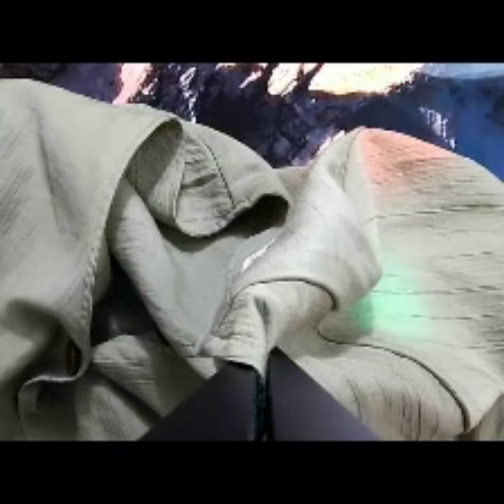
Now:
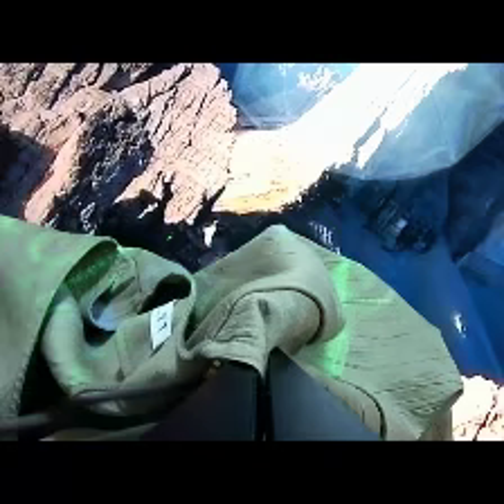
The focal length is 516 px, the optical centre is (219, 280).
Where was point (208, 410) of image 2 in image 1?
on the gripper
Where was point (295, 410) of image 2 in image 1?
on the gripper
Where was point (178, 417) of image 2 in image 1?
on the gripper
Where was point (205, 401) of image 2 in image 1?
on the gripper
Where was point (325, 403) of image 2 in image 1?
on the gripper
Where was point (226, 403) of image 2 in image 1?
on the gripper
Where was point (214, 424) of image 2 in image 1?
on the gripper
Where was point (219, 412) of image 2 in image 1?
on the gripper
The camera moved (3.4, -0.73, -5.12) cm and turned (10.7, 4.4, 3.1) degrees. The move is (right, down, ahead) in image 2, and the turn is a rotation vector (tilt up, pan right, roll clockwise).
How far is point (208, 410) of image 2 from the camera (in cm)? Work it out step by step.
Match in image 1: it moves with the camera, so can't triangulate
Estimated depth: about 11.5 cm
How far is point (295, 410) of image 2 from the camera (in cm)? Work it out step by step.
Match in image 1: it moves with the camera, so can't triangulate
Estimated depth: about 11.7 cm
